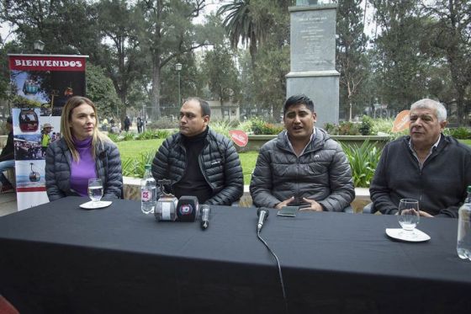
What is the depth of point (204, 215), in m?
1.91
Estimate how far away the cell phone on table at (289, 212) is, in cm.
206.7
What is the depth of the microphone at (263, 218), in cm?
192.1
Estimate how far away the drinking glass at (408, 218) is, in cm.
166.9
